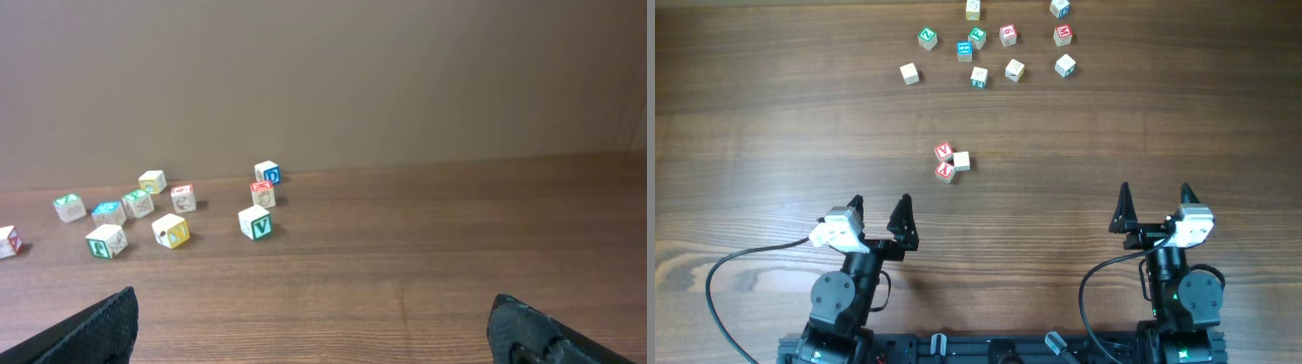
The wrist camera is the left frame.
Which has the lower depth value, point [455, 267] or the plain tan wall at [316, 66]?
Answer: point [455, 267]
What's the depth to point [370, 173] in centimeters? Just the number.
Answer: 59.3
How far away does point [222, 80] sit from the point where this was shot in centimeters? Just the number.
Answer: 55.7
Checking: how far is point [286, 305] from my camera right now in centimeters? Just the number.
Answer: 35.0
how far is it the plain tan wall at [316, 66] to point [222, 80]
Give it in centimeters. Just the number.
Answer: 14.7
